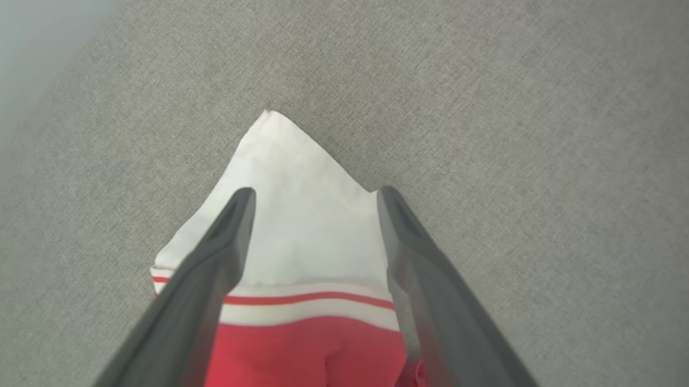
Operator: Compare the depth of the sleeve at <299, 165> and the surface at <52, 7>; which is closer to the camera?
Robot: sleeve at <299, 165>
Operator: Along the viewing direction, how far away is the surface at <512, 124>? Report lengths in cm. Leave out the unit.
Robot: 19
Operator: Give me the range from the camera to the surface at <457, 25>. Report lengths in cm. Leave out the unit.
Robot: 19
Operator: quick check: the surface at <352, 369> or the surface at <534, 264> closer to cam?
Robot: surface at <352, 369>
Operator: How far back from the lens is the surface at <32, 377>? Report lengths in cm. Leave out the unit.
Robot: 20
